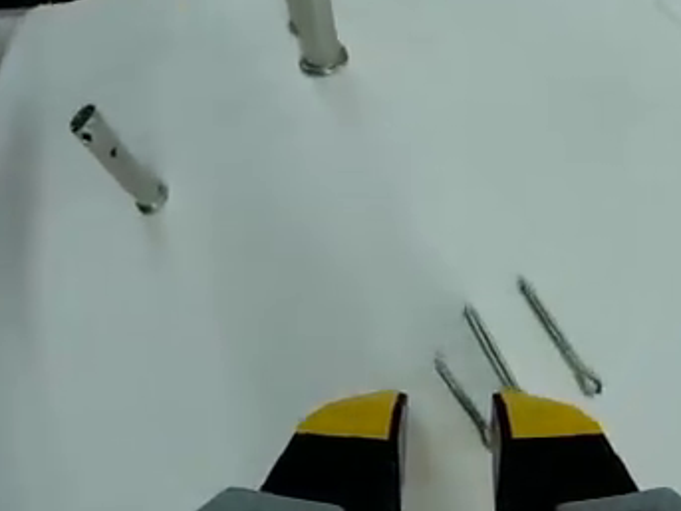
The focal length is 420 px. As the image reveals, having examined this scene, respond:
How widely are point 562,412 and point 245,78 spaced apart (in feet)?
0.70

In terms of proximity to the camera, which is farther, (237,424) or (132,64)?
(132,64)

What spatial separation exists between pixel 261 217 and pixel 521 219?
0.11 meters

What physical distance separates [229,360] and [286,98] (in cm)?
12.7

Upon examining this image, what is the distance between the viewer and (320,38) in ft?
0.61

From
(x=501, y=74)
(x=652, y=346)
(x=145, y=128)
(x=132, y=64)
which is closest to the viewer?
(x=652, y=346)

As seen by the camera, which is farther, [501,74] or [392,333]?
[501,74]

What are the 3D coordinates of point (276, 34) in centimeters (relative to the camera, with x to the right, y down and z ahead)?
(-4.3, -12.8, 22.4)

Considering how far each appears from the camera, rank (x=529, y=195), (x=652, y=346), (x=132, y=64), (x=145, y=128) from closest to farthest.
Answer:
(x=652, y=346) → (x=529, y=195) → (x=145, y=128) → (x=132, y=64)

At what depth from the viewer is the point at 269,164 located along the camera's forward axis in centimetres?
18.6

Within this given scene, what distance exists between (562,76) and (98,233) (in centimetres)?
25.2

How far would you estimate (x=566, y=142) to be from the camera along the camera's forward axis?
0.16 metres

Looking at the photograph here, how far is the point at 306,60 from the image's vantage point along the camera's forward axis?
0.652 ft

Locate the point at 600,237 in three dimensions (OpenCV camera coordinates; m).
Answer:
(0.102, -0.005, 0.143)

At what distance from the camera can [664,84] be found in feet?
0.54

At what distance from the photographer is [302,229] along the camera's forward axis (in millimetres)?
170

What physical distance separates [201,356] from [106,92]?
0.20 m

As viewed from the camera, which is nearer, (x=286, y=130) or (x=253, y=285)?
(x=253, y=285)

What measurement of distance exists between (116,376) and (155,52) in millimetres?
205

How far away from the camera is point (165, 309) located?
0.17 meters

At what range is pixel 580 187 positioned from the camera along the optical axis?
153mm

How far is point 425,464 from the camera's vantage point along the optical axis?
5.03 inches

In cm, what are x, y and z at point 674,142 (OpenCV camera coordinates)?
(16.0, -5.2, 15.1)
